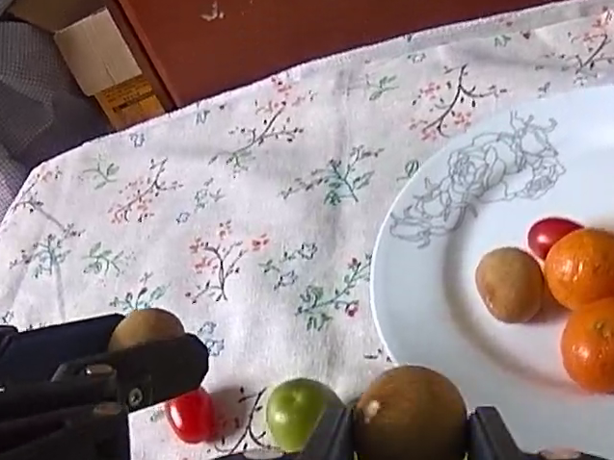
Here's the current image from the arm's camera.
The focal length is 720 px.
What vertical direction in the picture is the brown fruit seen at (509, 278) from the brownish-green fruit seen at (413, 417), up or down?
up

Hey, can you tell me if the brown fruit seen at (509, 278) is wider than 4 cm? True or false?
false

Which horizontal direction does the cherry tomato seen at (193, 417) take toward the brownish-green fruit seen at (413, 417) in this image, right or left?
right

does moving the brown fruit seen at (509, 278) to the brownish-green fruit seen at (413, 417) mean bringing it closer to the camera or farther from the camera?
closer

